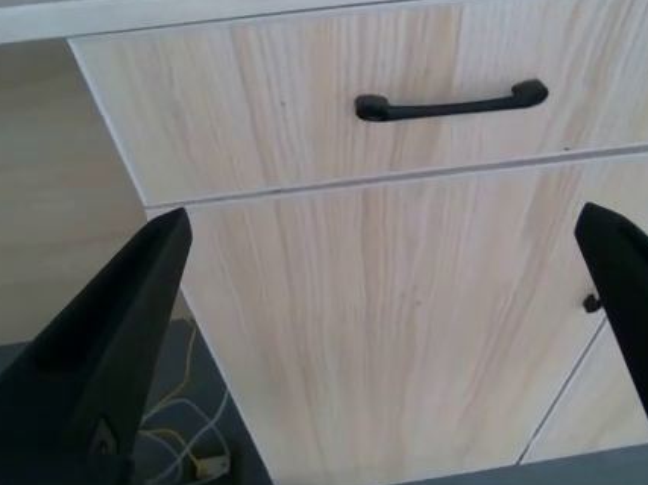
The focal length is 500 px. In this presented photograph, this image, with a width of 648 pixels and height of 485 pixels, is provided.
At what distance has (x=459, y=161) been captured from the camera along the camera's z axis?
1.341 feet

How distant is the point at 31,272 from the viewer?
1046mm

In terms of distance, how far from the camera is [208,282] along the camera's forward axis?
1.557 feet

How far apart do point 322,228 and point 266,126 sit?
0.12 metres

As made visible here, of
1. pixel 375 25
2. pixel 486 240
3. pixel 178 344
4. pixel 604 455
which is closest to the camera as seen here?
pixel 375 25

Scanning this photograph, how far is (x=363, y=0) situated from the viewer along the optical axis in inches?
11.64

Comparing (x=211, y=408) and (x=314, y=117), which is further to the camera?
(x=211, y=408)

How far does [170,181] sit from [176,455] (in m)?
0.84

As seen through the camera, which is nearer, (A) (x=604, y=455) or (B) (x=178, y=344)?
(A) (x=604, y=455)

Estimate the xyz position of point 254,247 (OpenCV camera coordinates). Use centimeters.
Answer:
(-6.1, 0.5, 44.9)

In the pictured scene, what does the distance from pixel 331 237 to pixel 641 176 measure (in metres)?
0.28

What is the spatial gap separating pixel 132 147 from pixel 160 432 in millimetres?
886

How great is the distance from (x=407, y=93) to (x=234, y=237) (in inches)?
7.44

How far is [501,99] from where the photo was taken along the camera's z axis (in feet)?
1.15

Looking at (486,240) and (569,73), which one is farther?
(486,240)

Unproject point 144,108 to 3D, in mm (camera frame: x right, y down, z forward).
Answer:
(-114, -86, 328)

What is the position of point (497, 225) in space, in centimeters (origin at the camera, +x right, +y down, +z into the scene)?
(16.3, -1.6, 46.2)

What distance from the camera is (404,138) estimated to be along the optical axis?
1.257 ft

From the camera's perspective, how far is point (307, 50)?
1.033ft

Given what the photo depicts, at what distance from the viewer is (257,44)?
30.6 centimetres

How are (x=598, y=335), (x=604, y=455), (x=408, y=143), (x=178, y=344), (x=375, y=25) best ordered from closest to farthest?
1. (x=375, y=25)
2. (x=408, y=143)
3. (x=598, y=335)
4. (x=604, y=455)
5. (x=178, y=344)

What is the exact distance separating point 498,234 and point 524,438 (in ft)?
1.96

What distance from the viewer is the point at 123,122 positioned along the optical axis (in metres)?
0.33
